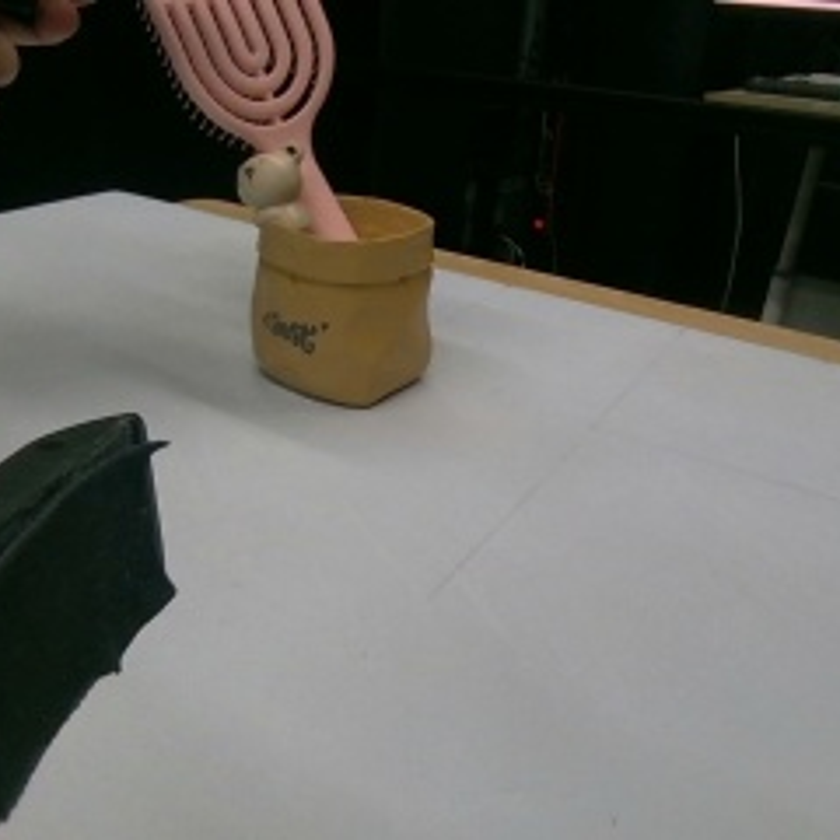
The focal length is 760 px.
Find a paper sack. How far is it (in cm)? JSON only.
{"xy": [344, 306], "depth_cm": 31.4}
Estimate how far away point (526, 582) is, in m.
0.243
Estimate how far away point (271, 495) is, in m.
0.277
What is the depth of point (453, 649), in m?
0.216
